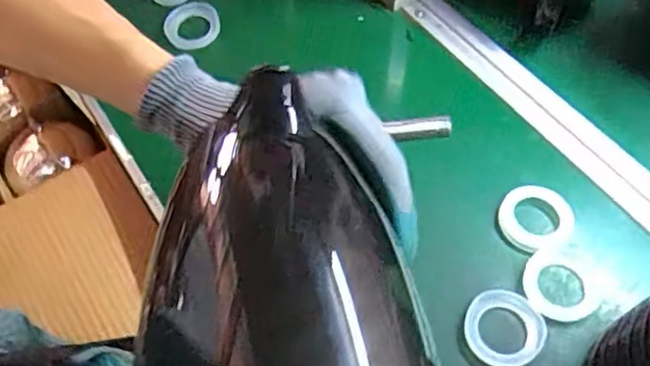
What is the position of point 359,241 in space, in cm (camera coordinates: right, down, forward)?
(1.5, 2.5, 28.5)

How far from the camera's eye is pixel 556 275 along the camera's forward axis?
54.3cm

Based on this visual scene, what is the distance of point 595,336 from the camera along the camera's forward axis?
522 millimetres

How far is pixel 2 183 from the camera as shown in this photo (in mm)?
681

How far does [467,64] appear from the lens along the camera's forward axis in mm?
671

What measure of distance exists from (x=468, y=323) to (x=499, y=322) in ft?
0.080

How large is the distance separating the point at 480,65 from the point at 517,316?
0.869 ft

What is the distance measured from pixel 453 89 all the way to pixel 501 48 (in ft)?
0.224

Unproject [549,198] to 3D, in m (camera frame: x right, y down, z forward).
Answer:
(0.192, 0.012, 0.568)

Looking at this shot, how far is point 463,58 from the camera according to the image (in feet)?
2.203

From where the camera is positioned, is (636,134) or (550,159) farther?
(636,134)

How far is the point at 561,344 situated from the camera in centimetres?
51.9

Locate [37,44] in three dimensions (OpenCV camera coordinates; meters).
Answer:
(-0.164, -0.079, 0.356)

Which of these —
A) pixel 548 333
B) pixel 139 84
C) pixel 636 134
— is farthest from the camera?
pixel 636 134

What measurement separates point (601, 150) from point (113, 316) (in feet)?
1.530

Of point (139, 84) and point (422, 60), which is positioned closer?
point (139, 84)

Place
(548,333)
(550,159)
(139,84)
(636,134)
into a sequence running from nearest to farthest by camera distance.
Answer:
(139,84) → (548,333) → (550,159) → (636,134)

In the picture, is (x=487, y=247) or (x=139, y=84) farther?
(x=487, y=247)

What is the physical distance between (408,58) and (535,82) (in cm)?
12.4

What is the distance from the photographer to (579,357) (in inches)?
20.27

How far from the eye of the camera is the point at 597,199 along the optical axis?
579mm

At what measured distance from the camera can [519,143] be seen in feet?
1.994

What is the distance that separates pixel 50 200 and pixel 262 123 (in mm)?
445
